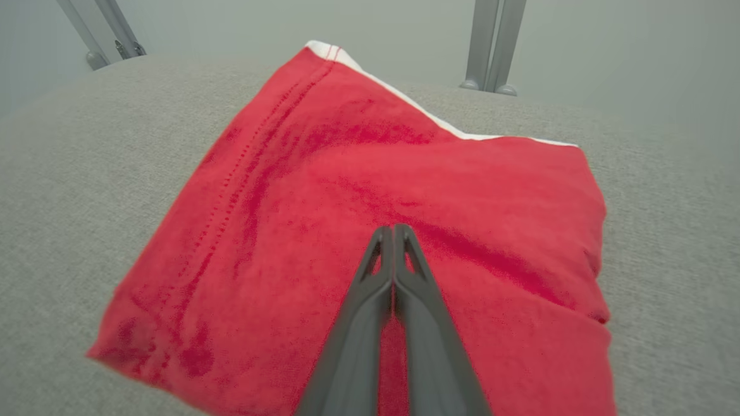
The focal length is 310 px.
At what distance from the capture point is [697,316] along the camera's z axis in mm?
133

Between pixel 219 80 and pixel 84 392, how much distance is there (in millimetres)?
308

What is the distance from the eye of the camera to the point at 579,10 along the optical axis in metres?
0.440

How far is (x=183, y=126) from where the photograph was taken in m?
0.277

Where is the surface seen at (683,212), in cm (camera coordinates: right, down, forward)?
(18.6, 0.2, 17.3)

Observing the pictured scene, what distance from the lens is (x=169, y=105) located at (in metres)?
0.311

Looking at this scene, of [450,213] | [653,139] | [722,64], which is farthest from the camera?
[722,64]

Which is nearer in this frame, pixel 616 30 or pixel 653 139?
pixel 653 139

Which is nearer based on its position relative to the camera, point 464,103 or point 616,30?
point 464,103

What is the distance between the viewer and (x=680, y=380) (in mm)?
117

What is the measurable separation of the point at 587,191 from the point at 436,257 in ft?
0.245

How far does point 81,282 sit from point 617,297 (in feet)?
0.934

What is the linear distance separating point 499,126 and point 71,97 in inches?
19.08

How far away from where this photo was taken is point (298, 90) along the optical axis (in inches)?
5.51

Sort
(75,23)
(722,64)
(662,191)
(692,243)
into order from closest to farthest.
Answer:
(692,243) → (662,191) → (722,64) → (75,23)

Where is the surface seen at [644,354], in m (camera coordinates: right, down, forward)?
(0.117, 0.063, 0.125)

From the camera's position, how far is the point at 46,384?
143 mm

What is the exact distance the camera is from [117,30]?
35.35 inches

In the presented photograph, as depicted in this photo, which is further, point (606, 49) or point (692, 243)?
point (606, 49)

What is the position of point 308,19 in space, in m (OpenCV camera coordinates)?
(-0.129, -0.393, 0.646)

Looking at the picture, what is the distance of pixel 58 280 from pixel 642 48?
27.49 inches

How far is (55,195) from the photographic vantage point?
0.232m

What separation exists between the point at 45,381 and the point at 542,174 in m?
0.251
